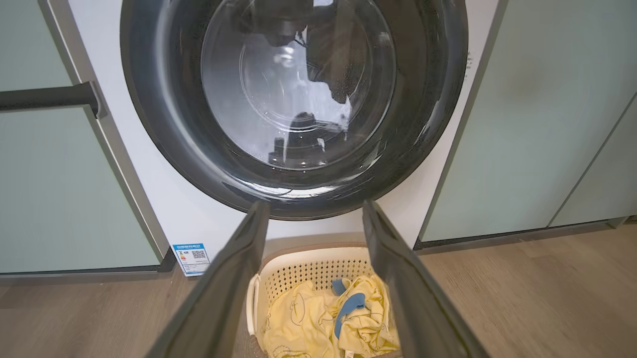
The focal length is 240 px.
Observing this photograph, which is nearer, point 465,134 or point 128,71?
point 128,71

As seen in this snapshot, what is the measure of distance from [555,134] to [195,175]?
735 mm

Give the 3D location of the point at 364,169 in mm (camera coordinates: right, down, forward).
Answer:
(84, -9, 451)

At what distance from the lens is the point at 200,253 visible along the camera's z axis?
1.875ft

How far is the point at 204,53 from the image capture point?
13.73 inches

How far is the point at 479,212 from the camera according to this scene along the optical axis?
61.7 cm

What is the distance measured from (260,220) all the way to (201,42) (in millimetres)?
352

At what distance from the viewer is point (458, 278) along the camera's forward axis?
2.143 feet

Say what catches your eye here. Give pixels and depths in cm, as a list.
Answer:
- basket (309, 263): 56.0 cm
- door (294, 99): 42.0 cm

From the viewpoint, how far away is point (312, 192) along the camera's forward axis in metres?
0.464

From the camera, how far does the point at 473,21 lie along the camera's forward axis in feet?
1.173

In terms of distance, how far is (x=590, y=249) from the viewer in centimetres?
74.5

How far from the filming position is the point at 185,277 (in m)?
0.650

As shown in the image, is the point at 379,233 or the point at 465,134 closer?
the point at 379,233

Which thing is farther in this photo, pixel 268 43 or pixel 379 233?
pixel 268 43

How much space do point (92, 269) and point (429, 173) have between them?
82.3 centimetres

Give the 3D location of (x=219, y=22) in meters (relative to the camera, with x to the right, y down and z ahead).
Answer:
(-0.137, -0.211, 0.333)

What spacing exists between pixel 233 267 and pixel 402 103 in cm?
38.5
